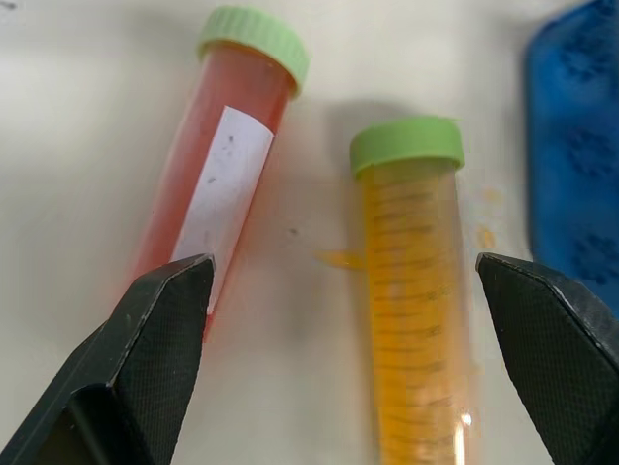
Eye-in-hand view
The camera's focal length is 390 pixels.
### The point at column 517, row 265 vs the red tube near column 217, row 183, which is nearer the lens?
the point at column 517, row 265

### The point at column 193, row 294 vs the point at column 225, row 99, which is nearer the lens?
the point at column 193, row 294

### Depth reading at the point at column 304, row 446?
The camera is 0.12 metres from the point at column 304, row 446.

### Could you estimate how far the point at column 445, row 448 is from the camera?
Somewhere near 0.11 metres.

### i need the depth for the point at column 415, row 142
I'd estimate 0.12 metres.

